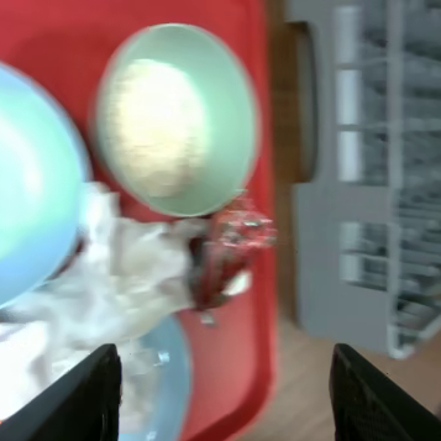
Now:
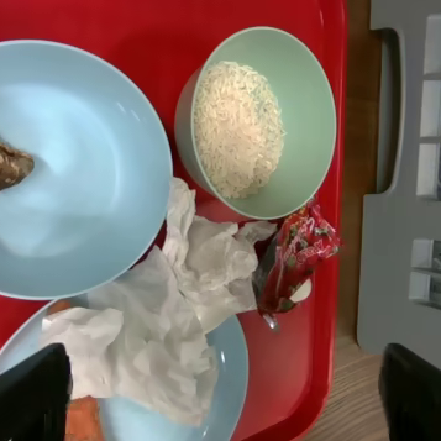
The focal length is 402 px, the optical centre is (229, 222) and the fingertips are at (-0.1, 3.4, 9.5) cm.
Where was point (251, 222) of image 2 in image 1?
[179, 220]
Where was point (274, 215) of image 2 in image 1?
[200, 211]
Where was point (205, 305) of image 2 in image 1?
[135, 308]
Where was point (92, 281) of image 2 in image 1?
[8, 294]
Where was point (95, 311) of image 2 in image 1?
[19, 326]
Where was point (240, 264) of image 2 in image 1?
[171, 263]
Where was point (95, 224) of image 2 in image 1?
[10, 235]
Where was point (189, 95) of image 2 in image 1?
[103, 95]
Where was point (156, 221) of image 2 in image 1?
[70, 227]
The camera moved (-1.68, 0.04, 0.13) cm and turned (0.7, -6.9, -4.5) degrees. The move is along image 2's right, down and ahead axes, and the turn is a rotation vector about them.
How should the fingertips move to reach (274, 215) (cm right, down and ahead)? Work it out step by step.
Match in image 1: (200, 211)
Lens distortion: small
With the camera's turn undone = (200, 211) rotated by (-0.7, 6.9, 4.5) degrees = (249, 216)
Shift in x = 249 - 274 = -25 px
Pixels from centre = 249 - 229 = 20 px
Depth = (focal length · move right - pixels from centre · move ahead) / shift = (402 · (-1.68) - 20 · 0.13) / (-25) = (-675.36 - 2.6) / (-25) = -677.96 / (-25) = 27.1 cm
Right of the camera = (x - centre x) · depth / focal length = (274 - 229) · 27.1 / 402 = 3.0 cm
Down from the camera = (y - centre y) · depth / focal length = (215 - 222) · 27.1 / 402 = -0.5 cm
From the fingertips = (right, down, depth) - fingertips = (3.0, -0.5, 27.1) - (-0.1, 3.4, 9.5) = (3.1, -3.9, 17.6) cm
Is that point where the fingertips would close? no
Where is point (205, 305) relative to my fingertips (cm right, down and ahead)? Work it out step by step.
Match in image 1: (135, 308)
Lens distortion: small
With the camera's turn undone = (135, 308) rotated by (-0.7, 6.9, 4.5) degrees = (178, 306)
Shift in x = 178 - 205 = -27 px
Pixels from centre = 178 - 229 = -51 px
Depth = (focal length · move right - pixels from centre · move ahead) / shift = (402 · (-1.68) - (-51) · 0.13) / (-27) = (-675.36 - (-6.63)) / (-27) = -668.73 / (-27) = 24.8 cm
Right of the camera = (x - centre x) · depth / focal length = (205 - 229) · 24.8 / 402 = -1.5 cm
Down from the camera = (y - centre y) · depth / focal length = (305 - 222) · 24.8 / 402 = 5.1 cm
From the fingertips = (right, down, depth) - fingertips = (-1.5, 5.1, 24.8) - (-0.1, 3.4, 9.5) = (-1.4, 1.7, 15.3) cm
Is that point where the fingertips would close? no
